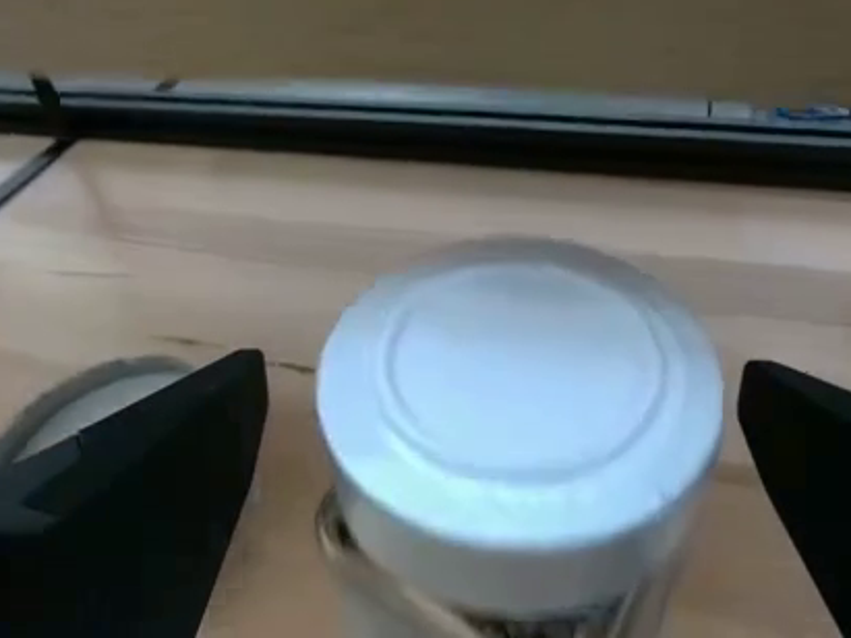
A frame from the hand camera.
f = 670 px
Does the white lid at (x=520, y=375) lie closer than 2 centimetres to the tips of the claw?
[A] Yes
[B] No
B

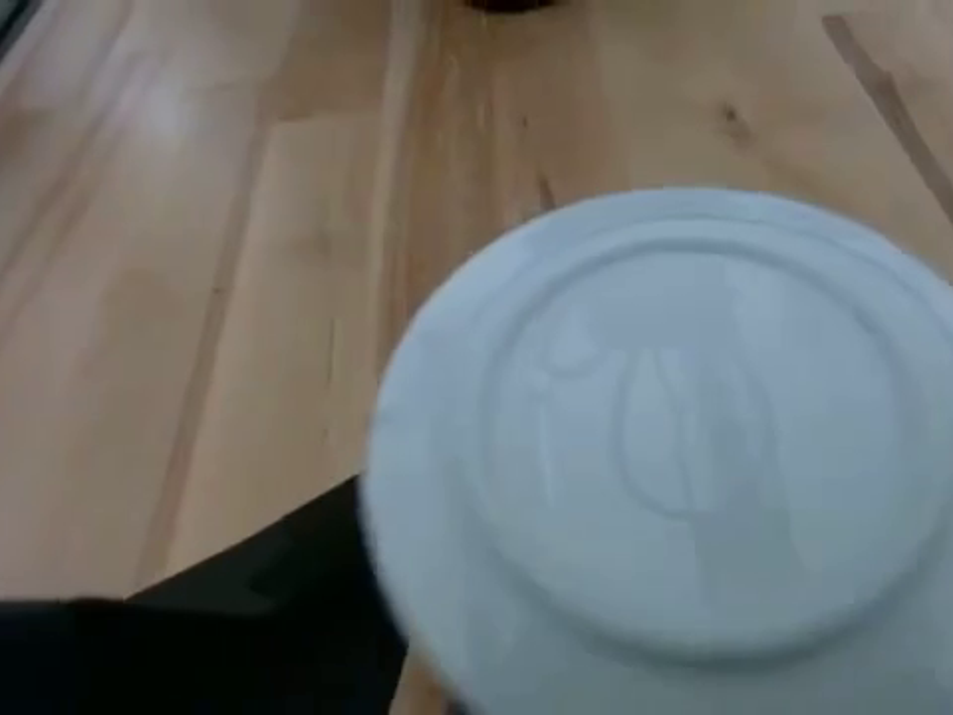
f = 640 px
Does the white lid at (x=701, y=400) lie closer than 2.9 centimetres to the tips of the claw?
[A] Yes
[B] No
B

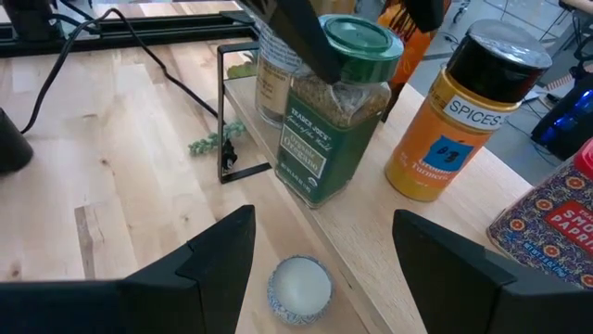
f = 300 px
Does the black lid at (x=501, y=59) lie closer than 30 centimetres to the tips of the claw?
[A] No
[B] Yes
B

